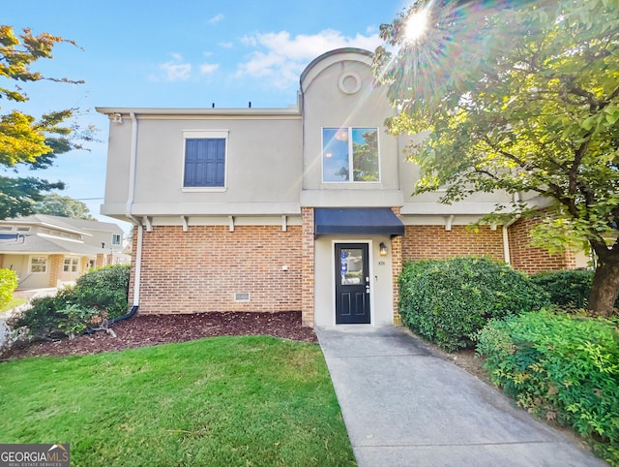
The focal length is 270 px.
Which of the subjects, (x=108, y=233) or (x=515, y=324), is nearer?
(x=515, y=324)

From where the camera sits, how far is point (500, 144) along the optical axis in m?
5.24

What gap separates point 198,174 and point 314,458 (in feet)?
28.2

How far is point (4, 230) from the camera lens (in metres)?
21.9

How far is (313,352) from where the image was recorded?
5.63m

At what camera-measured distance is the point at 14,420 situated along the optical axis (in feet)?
11.4

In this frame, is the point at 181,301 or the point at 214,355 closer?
the point at 214,355

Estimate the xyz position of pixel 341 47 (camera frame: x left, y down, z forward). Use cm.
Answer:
(-97, -554, 811)

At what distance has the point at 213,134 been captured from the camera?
30.2ft

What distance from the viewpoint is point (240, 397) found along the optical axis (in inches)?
152

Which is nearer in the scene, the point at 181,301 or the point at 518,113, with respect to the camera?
the point at 518,113

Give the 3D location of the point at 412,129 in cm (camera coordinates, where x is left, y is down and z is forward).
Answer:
(-217, -219, 571)

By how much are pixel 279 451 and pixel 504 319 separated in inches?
177

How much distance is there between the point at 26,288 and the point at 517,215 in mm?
30981

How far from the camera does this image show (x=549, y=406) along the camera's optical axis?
342cm

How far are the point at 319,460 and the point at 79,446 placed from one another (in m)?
2.61

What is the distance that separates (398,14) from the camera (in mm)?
4316

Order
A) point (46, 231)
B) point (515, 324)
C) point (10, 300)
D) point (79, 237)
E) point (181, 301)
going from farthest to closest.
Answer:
point (79, 237)
point (46, 231)
point (181, 301)
point (10, 300)
point (515, 324)

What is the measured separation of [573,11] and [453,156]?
2565 mm

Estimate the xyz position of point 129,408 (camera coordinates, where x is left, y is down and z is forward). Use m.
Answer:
(2.43, 2.35, 3.65)

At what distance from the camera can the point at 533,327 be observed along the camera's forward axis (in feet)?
12.6

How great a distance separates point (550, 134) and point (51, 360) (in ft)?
33.6

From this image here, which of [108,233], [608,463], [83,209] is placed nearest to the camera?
[608,463]
